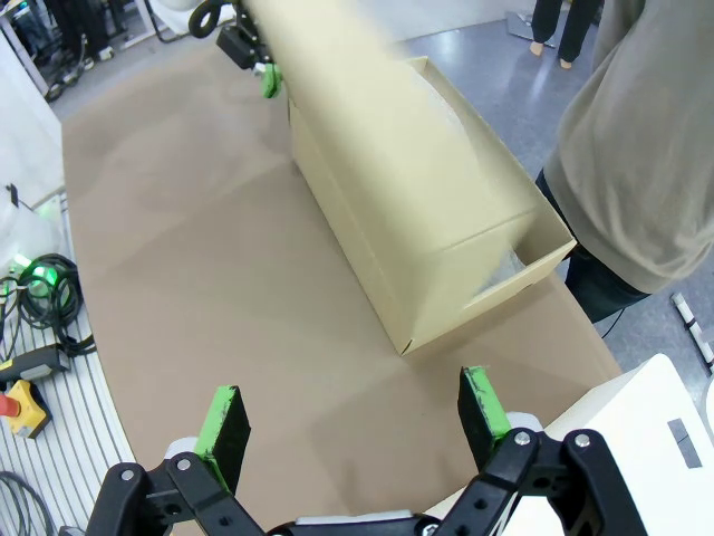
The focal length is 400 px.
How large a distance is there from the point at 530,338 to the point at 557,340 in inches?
1.51

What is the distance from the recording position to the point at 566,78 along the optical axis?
2008mm

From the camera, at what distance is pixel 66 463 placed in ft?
1.679

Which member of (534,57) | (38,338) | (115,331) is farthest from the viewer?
(534,57)

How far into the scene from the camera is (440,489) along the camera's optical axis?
0.401 m

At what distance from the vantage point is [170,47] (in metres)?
2.112

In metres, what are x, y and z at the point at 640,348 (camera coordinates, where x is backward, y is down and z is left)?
(-1.296, 0.284, -1.113)

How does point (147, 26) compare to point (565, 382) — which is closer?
point (565, 382)

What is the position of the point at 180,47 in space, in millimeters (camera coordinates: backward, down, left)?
(-2100, -1452, 1125)

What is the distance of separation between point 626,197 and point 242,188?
0.561 m

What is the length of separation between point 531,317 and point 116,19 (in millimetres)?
3129

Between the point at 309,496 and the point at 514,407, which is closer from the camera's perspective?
the point at 309,496

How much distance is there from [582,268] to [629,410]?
0.445 m

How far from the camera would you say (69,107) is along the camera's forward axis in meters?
1.944

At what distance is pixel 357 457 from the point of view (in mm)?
418

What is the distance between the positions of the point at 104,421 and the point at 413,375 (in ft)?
1.678

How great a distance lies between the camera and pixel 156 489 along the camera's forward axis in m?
0.087

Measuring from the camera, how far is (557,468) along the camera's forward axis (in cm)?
8.7

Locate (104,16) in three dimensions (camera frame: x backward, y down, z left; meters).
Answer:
(-1.977, -1.808, 1.760)

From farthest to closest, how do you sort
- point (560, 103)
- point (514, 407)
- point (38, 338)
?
point (560, 103), point (38, 338), point (514, 407)

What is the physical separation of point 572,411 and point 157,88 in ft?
2.842

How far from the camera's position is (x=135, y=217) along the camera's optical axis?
545 millimetres

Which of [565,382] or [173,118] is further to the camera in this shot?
[173,118]
